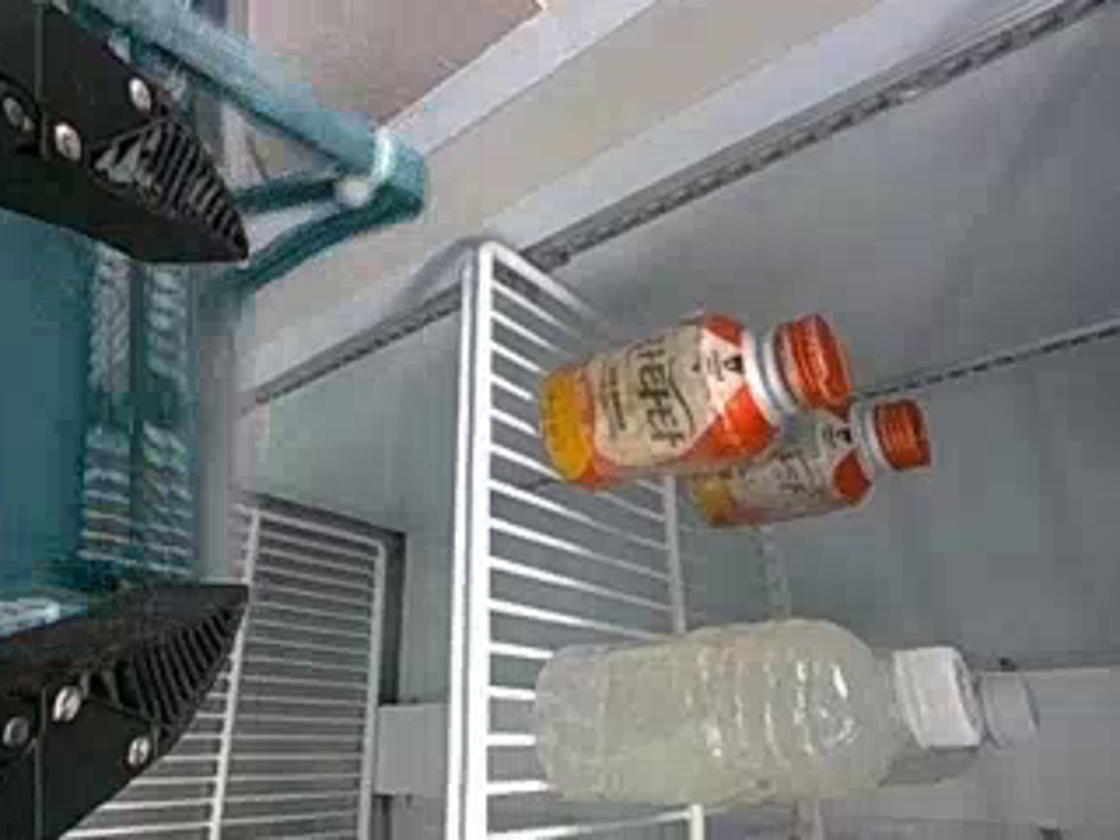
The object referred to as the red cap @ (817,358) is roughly 0.035 metres long.
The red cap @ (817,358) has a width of 0.024 metres.
